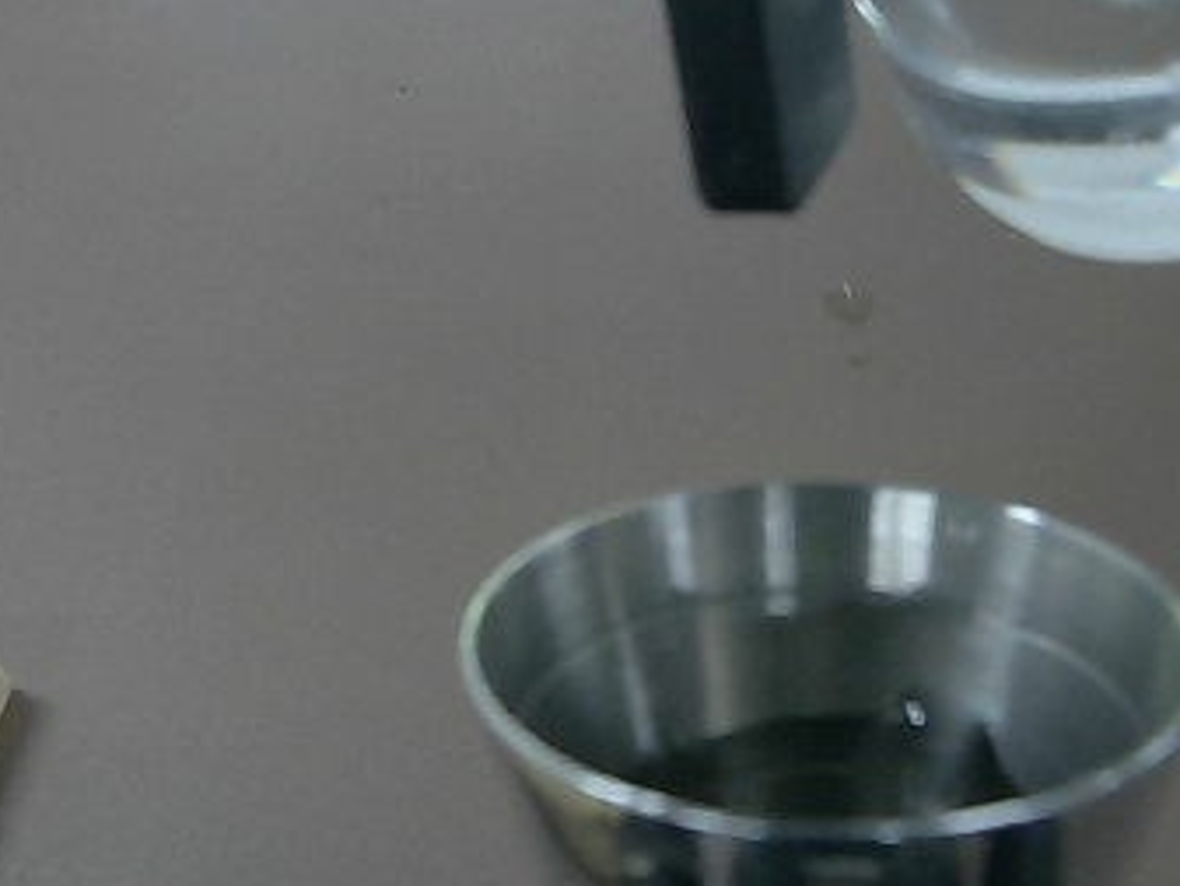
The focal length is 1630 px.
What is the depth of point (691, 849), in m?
0.087
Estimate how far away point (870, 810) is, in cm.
11.5
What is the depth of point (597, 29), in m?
0.535
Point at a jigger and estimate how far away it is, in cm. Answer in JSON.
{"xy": [835, 740], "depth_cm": 12.1}
